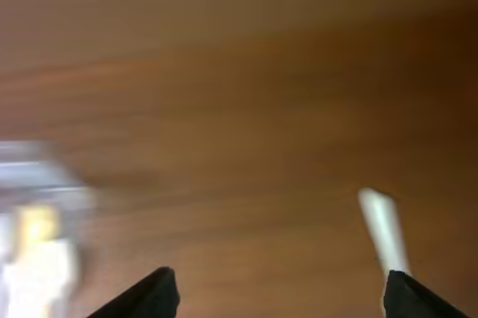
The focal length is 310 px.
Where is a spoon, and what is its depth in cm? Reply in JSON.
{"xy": [383, 228], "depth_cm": 35.1}
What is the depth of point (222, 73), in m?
0.433
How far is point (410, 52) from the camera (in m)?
0.449
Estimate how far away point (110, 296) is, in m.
0.323
